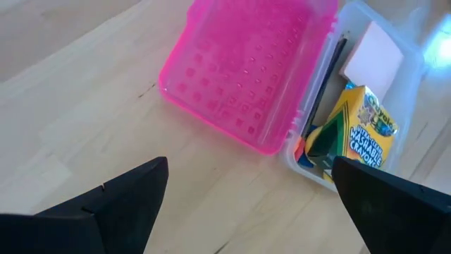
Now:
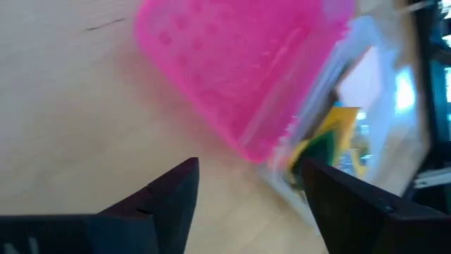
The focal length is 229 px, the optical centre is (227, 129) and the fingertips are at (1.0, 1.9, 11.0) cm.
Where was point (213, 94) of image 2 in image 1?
[227, 113]
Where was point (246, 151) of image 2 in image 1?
[263, 148]
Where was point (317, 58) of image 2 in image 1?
[312, 54]
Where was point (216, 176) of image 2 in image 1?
[247, 173]
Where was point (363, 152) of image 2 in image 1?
[381, 123]
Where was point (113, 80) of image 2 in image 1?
[158, 123]
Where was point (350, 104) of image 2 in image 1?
[358, 84]
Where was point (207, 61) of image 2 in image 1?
[215, 91]
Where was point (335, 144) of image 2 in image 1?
[344, 123]
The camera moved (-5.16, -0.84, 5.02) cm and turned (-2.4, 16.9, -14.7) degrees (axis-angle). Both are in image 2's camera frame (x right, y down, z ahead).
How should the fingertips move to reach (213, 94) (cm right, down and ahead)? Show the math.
In image 1: (227, 113)
Lens distortion: small
Without the rotation = (227, 113) rotated by (2.4, -16.9, 14.7) degrees = (164, 94)
Shift in x = 164 - 213 = -49 px
Pixels from centre = 164 - 227 = -63 px
Depth = (focal length * move right - pixels from centre * move ahead) / shift = (229 * (-5.16) - (-63) * 5.02) / (-49) = (-1181.64 - (-316.26)) / (-49) = -865.38 / (-49) = 17.7 cm
Right of the camera = (x - centre x) * depth / focal length = (213 - 227) * 17.7 / 229 = -1.1 cm
Down from the camera = (y - centre y) * depth / focal length = (94 - 129) * 17.7 / 229 = -2.7 cm
Offset = (right, down, depth) - fingertips = (-1.1, -2.7, 17.7) - (1.0, 1.9, 11.0) = (-2.1, -4.6, 6.7) cm
Between the fingers? no
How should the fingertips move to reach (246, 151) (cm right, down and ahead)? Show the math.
In image 1: (263, 148)
Lens distortion: small
Without the rotation = (263, 148) rotated by (2.4, -16.9, 14.7) degrees = (191, 138)
Shift in x = 191 - 246 = -55 px
Pixels from centre = 191 - 227 = -36 px
Depth = (focal length * move right - pixels from centre * move ahead) / shift = (229 * (-5.16) - (-36) * 5.02) / (-55) = (-1181.64 - (-180.72)) / (-55) = -1000.92 / (-55) = 18.2 cm
Right of the camera = (x - centre x) * depth / focal length = (246 - 227) * 18.2 / 229 = 1.5 cm
Down from the camera = (y - centre y) * depth / focal length = (151 - 129) * 18.2 / 229 = 1.7 cm
Offset = (right, down, depth) - fingertips = (1.5, 1.7, 18.2) - (1.0, 1.9, 11.0) = (0.5, -0.2, 7.2) cm
Between the fingers? no
